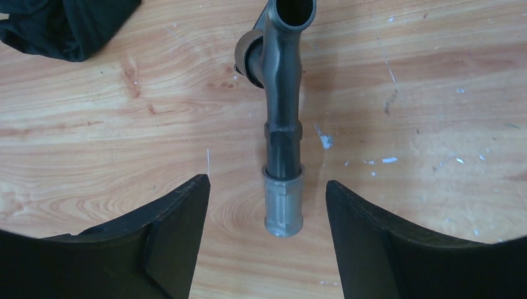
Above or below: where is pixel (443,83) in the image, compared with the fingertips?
Above.
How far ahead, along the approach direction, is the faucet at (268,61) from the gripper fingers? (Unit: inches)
1.1 in.
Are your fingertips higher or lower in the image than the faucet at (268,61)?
Lower.
